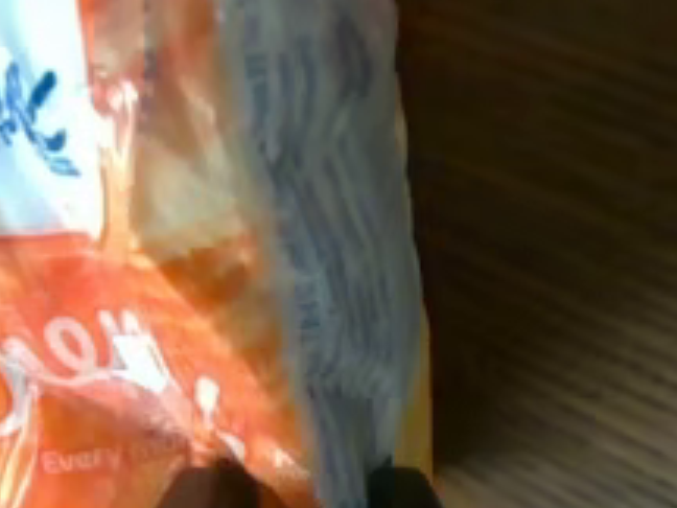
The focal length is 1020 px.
- the spot at pixel x=446, y=255 camera range: 90 millimetres
- depth to the spot at pixel x=311, y=399: 75 millimetres
- the spot at pixel x=380, y=136 depth (from camera): 80 millimetres
- the spot at pixel x=186, y=393 depth (from camera): 79 millimetres
- distance camera to the spot at pixel x=515, y=475: 97 millimetres
- depth to the spot at pixel x=615, y=195: 80 millimetres
